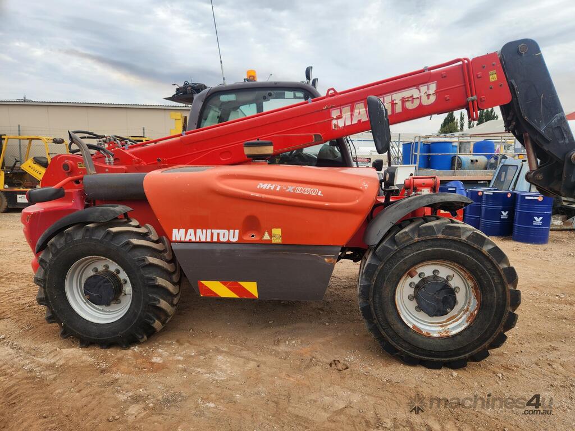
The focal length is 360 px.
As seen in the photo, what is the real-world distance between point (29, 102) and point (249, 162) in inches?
820

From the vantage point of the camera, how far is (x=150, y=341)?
3176mm

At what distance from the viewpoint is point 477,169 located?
12.1 meters

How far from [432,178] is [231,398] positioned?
2.47m

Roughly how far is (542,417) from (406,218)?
156cm

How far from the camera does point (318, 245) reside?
284cm

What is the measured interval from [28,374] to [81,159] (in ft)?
6.12

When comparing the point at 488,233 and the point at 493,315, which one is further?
the point at 488,233

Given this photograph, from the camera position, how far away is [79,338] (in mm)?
3086

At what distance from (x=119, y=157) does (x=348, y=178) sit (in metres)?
2.28

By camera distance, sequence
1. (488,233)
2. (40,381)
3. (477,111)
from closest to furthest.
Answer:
(40,381) → (477,111) → (488,233)

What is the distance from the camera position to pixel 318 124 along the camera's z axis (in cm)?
325

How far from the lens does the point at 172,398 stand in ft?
7.95

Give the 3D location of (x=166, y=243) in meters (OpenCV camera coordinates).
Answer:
(-1.04, 0.24, 3.12)

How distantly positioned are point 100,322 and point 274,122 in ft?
7.55

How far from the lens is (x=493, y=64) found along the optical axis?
3.00m

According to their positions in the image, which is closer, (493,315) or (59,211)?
(493,315)

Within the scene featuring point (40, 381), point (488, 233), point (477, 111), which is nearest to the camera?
point (40, 381)

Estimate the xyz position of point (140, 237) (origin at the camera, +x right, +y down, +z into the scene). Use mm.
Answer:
(-1209, 177, 2979)

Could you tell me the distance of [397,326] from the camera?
2.72m

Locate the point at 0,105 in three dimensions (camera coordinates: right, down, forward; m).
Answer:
(-14.69, -5.65, 18.61)

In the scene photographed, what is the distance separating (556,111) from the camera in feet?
9.64

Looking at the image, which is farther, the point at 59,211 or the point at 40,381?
the point at 59,211
